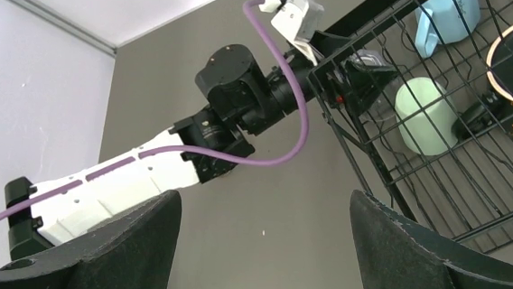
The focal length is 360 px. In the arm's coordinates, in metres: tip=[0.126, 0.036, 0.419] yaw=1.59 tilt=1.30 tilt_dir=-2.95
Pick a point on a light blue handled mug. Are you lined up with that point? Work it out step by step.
Light blue handled mug: at (441, 7)
Where the gripper would land if it went straight down: (425, 259)
Offset right in the image ≈ 0.081 m
Offset up in the image ≈ 0.302 m
Image right, in the arm's axes = (cos(yaw), sin(yaw)) = (cos(1.59), sin(1.59)) = (-0.019, 1.000)
Image up, in the arm's axes = (-sin(yaw), cos(yaw)) = (-1.000, -0.019)
Move = offset right × image right + offset up × image up = 0.081 × (-0.019, 1.000) + 0.302 × (-1.000, -0.019) = (-0.304, 0.075) m
New position = tip + move = (0.126, 0.036) + (-0.304, 0.075) = (-0.178, 0.111) m
Length of the move = √((-0.304)² + 0.075²) = 0.313 m
Lined up (within 0.02 m)? 0.313 ≥ 0.02, so no
